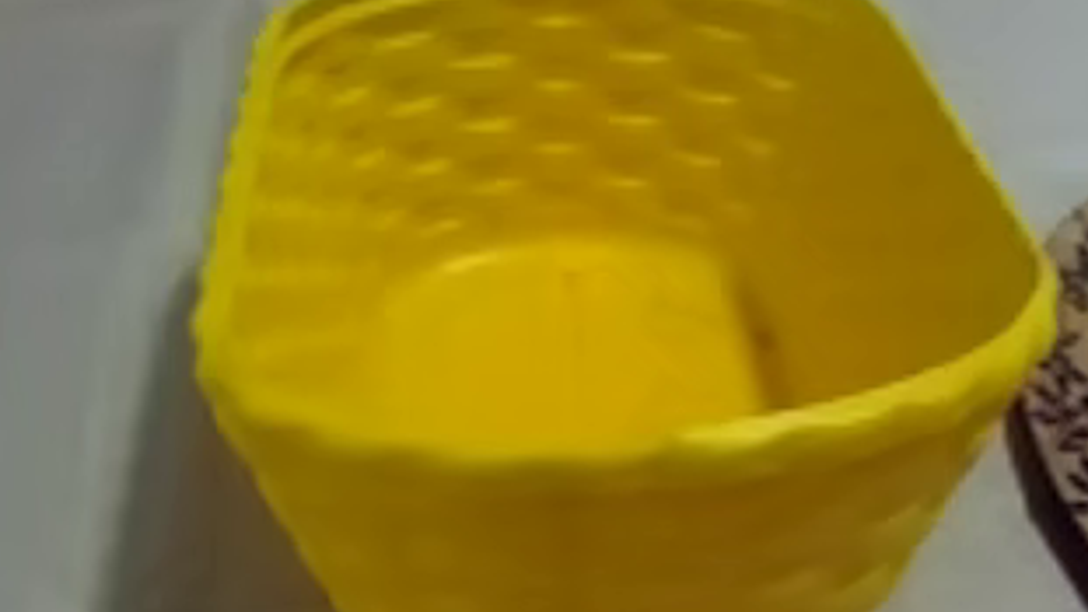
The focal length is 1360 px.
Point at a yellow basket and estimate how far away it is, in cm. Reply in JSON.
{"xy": [624, 312], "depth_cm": 45.4}
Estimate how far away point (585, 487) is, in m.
0.251
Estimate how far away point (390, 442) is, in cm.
25.4
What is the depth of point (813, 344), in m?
0.414
